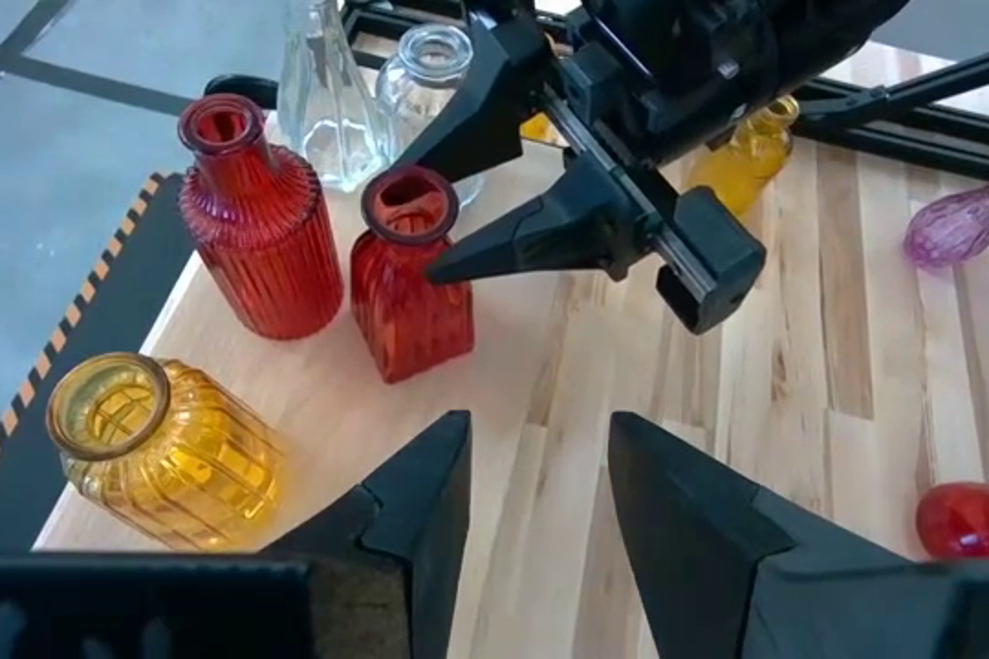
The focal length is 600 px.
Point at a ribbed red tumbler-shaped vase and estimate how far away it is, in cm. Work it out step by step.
Pixel: (253, 194)
Edges: (196, 243), (320, 187)
Apparent span = √((320 − 196)² + (243 − 187)²) = 136 px
Physical span ≈ 5.5 cm
Depth = focal length × physical span ÷ apparent span = 600 × 5.5 ÷ 136 = 24.3 cm
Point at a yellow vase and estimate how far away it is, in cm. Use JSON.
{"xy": [171, 451], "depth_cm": 19.6}
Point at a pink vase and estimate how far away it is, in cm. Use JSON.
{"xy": [953, 229], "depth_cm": 52.7}
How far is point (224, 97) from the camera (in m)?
0.218
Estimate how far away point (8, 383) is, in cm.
126.9
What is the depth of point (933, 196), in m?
0.607
